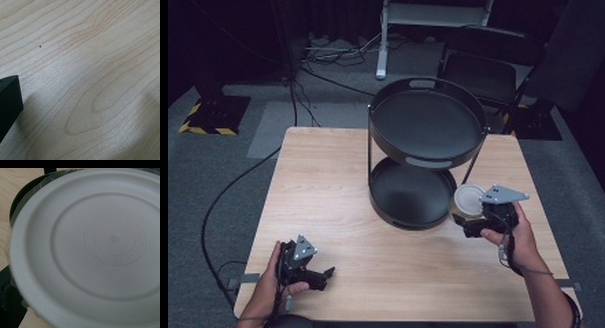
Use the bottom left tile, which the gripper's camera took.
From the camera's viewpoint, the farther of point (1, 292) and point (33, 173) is point (33, 173).
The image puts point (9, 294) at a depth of 68 millimetres.
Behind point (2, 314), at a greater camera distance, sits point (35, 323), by 134 millimetres.
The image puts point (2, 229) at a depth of 284 millimetres.
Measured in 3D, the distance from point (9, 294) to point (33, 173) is 388 millimetres.
